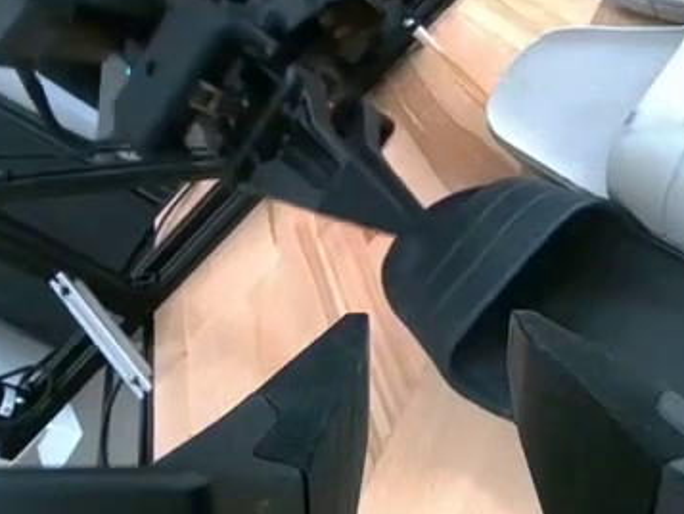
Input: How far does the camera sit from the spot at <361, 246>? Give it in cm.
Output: Approx. 49.0 cm.
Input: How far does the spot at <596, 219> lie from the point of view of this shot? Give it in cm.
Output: Approx. 23.7 cm.
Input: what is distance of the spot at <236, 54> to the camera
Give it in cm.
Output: Approx. 23.5 cm.
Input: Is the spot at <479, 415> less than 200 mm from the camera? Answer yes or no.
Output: No.
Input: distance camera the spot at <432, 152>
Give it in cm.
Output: Approx. 48.1 cm.
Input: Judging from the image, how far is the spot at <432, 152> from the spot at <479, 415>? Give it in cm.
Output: Approx. 25.2 cm.
